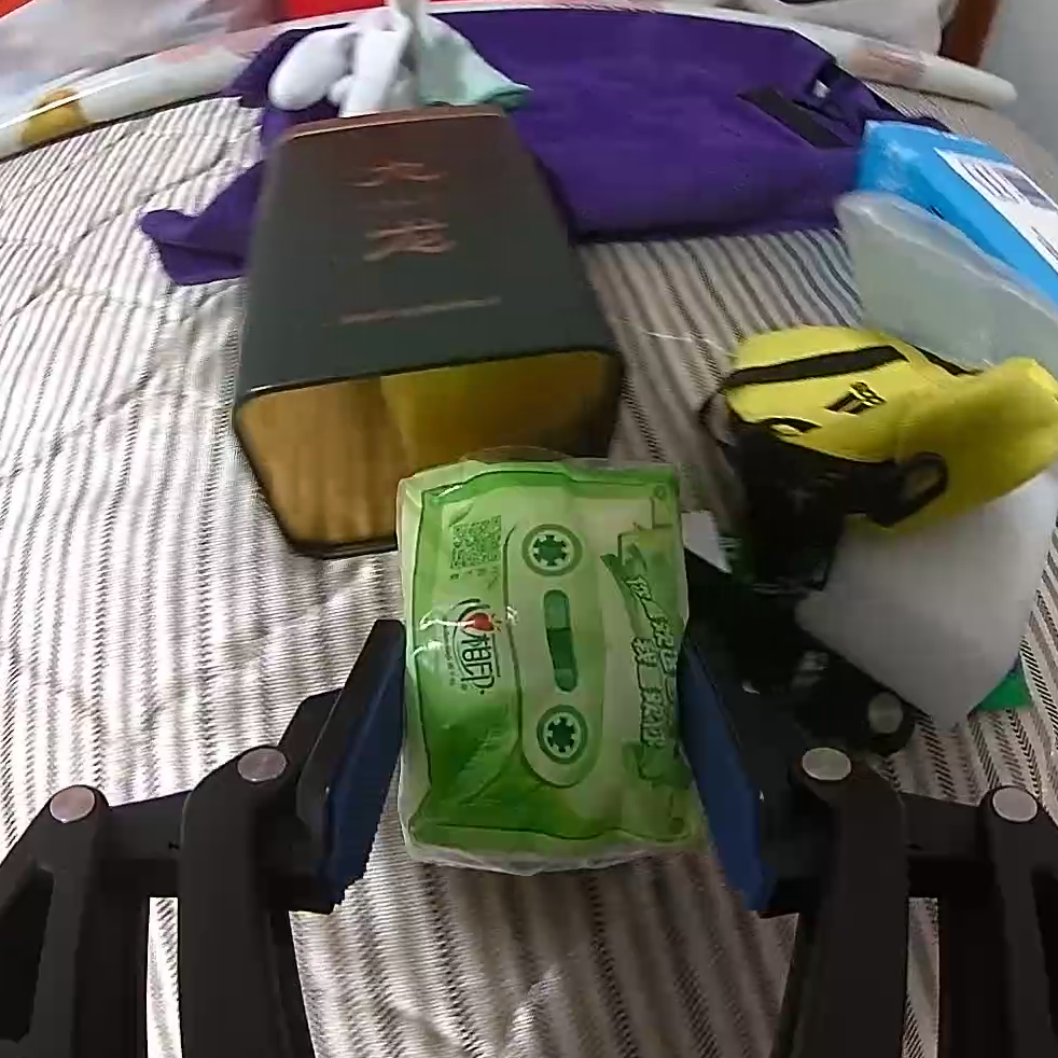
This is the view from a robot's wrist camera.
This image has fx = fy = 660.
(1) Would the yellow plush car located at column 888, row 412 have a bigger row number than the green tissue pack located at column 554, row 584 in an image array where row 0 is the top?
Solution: No
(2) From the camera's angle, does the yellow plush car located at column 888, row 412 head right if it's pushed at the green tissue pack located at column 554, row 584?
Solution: No
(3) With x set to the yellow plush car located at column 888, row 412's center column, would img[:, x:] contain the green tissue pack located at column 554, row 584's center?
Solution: No
